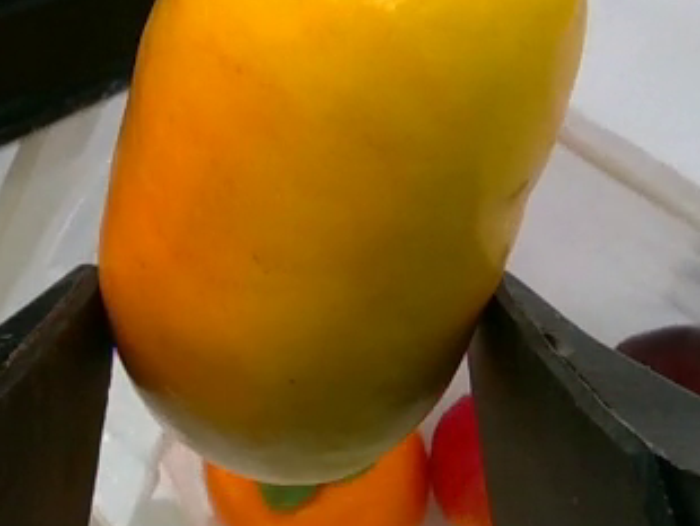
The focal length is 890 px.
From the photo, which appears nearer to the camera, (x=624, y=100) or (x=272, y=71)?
(x=272, y=71)

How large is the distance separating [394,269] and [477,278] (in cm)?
1.6

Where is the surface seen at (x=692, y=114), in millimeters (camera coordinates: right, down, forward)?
(164, -72, 425)

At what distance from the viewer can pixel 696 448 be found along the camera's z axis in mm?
81

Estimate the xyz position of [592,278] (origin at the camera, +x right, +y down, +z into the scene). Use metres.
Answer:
(0.105, 0.006, 0.392)

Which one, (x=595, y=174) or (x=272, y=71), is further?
(x=595, y=174)

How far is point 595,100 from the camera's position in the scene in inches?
17.35

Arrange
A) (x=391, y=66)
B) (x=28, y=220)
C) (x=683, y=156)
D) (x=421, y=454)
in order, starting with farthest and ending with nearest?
1. (x=28, y=220)
2. (x=683, y=156)
3. (x=421, y=454)
4. (x=391, y=66)

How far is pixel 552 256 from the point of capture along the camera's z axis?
0.401 meters

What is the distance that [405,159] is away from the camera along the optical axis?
9.5 centimetres

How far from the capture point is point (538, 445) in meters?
0.112

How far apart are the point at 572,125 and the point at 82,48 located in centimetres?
31.0

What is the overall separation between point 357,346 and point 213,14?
44 mm

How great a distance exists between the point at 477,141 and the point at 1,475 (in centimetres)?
6.1

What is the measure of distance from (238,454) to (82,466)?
0.022m

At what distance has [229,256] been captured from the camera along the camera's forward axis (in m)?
0.105

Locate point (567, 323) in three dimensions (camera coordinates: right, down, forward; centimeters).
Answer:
(2.8, 0.8, 11.8)

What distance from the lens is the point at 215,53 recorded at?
0.311ft

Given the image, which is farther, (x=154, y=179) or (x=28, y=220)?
(x=28, y=220)

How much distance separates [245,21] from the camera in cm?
9.1

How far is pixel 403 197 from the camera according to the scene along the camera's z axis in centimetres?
9.8

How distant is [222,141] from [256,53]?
1.1cm

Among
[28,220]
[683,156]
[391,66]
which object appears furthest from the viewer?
[28,220]
